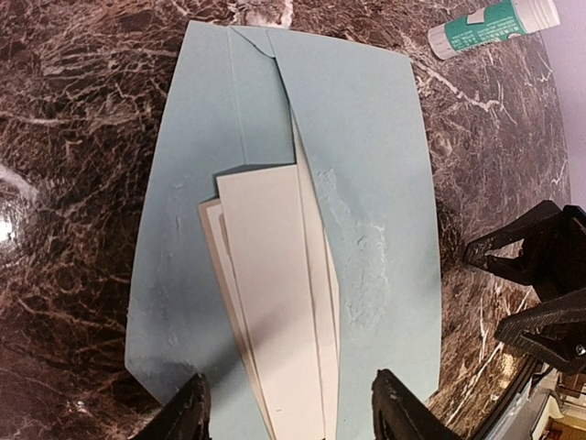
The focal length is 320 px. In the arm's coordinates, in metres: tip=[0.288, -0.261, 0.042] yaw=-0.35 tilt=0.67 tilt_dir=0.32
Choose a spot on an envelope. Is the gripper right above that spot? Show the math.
Envelope: at (351, 92)
Where the gripper would land: (260, 362)
Error right in the image ≈ 0.048 m
Error up in the image ≈ 0.111 m
Image right, in the arm's axes = (cos(yaw), sin(yaw)) = (cos(-0.35), sin(-0.35)) = (0.939, -0.343)
Image up, in the arm's axes = (-sin(yaw), cos(yaw)) = (0.343, 0.939)
Move = error right * image right + error up * image up = 0.048 * (0.939, -0.343) + 0.111 * (0.343, 0.939) = (0.083, 0.088) m
Target = tip + move = (0.288, -0.261) + (0.083, 0.088) = (0.371, -0.173) m
Distance to move = sqrt(0.083^2 + 0.088^2) = 0.121 m
Lined up (within 0.02 m)? 0.121 >= 0.02, so no
